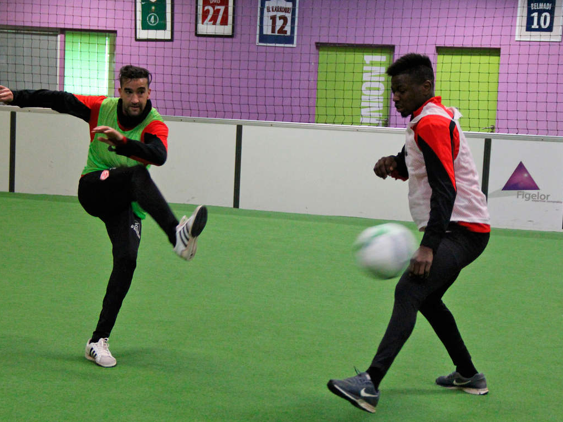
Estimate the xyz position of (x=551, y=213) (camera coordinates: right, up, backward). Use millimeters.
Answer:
(2917, -27, -8044)

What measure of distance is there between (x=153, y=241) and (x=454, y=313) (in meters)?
2.95

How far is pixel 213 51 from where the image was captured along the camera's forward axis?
1196 centimetres

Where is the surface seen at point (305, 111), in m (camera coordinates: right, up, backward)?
(0.38, 1.60, -11.83)

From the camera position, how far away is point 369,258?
2858 mm

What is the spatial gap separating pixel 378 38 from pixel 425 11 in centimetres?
84

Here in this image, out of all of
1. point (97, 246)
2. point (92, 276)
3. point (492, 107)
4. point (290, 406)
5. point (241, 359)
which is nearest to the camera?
point (290, 406)

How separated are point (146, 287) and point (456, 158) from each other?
267 cm

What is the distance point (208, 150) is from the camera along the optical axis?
8713 millimetres

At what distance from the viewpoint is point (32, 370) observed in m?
3.16

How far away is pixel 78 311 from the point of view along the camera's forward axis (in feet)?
13.7

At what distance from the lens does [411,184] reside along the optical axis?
2.83 meters

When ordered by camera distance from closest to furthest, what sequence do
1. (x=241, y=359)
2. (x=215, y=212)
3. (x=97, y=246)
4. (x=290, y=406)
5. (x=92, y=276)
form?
(x=290, y=406) < (x=241, y=359) < (x=92, y=276) < (x=97, y=246) < (x=215, y=212)

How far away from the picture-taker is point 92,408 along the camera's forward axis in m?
2.76

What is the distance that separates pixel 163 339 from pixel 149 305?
680 millimetres

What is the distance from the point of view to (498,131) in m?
11.3

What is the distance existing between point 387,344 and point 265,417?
53 cm

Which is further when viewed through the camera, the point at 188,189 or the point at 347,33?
the point at 347,33

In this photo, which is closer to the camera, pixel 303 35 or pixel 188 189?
pixel 188 189

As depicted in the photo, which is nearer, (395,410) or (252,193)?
(395,410)

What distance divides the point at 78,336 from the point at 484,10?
31.2ft

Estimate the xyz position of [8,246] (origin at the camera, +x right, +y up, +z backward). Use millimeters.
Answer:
(-2198, -287, -5912)

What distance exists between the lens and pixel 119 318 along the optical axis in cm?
412
